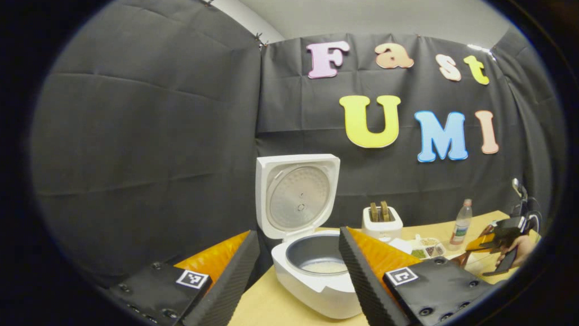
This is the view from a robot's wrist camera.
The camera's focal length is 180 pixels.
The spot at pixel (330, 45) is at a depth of 99 cm.
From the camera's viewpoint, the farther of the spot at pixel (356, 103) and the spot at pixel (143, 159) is the spot at pixel (356, 103).
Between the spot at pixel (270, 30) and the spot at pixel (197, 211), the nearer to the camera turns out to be the spot at pixel (197, 211).
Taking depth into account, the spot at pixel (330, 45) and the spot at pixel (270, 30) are 256 cm apart.
